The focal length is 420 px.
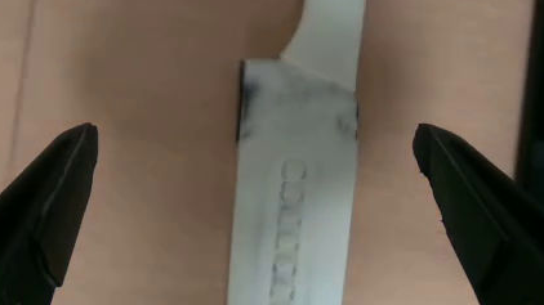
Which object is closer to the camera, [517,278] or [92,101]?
[517,278]

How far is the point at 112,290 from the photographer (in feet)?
0.63

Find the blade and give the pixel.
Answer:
(291, 236)

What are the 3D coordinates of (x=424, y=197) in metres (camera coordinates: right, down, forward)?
(0.070, 0.021, 0.205)

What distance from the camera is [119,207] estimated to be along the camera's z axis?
0.19 meters

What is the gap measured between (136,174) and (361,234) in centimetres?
10.9

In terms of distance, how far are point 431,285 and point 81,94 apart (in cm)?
18.7

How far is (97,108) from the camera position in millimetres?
185

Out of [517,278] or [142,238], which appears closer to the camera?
[517,278]

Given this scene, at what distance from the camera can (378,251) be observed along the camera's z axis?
0.674 feet

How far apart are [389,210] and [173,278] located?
106 mm

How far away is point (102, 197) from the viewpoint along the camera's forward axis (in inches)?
7.53

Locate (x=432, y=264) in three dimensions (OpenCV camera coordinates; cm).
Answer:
(7.5, 5.3, 20.9)

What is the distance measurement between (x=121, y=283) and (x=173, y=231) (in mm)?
35

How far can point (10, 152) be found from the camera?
186mm

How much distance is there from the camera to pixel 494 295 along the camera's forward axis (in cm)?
9.8

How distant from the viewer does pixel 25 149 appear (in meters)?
0.19
